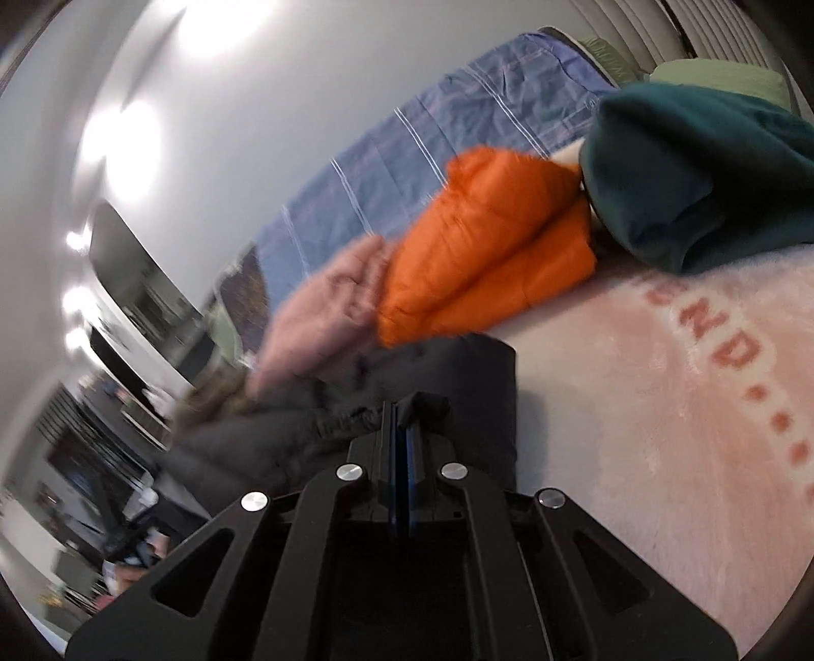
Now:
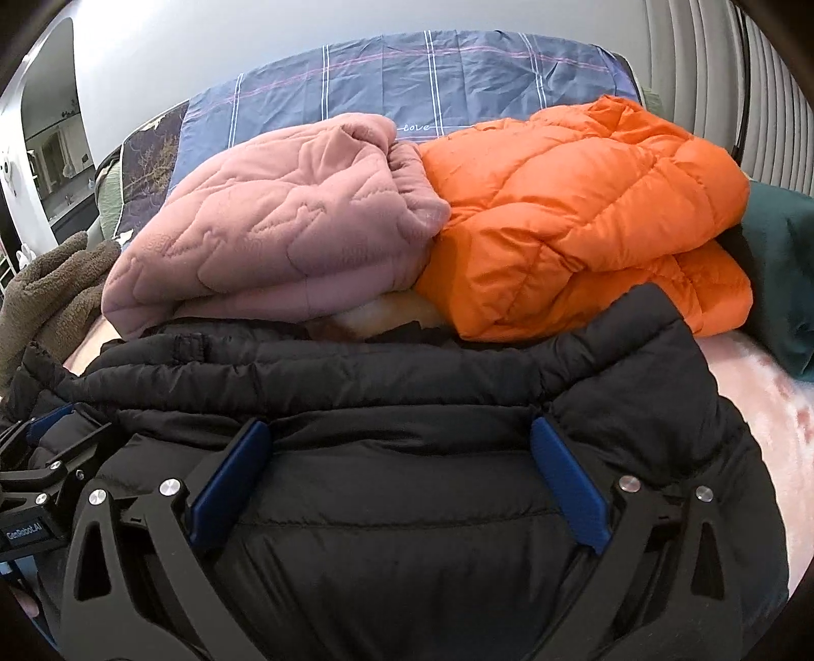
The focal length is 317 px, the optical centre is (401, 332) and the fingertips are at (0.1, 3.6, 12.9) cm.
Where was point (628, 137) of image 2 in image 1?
[464, 186]
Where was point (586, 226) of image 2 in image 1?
[412, 292]
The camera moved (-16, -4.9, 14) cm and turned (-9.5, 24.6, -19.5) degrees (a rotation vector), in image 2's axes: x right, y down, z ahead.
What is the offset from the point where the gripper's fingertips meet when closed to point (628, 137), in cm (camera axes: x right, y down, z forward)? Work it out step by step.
Same point in image 1: (464, 186)
Lens distortion: too large to triangulate
Estimated depth ≈ 13.6 cm
Right of the camera ≈ 14.9 cm
Down from the camera ≈ -12.7 cm
Offset = (right, down, depth) - fingertips = (14.9, -12.7, 13.6) - (0.1, 3.6, 12.9) = (14.8, -16.3, 0.7) cm
Between the fingers? no
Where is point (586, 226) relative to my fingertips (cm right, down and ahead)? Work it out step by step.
Same point in image 1: (412, 292)
Lens distortion: too large to triangulate
Estimated depth ≈ 11.0 cm
Right of the camera ≈ 7.7 cm
Down from the camera ≈ -4.4 cm
Offset = (right, down, depth) - fingertips = (7.7, -4.4, 11.0) - (0.1, 3.6, 12.9) = (7.6, -8.0, -1.9) cm
Between the fingers? no
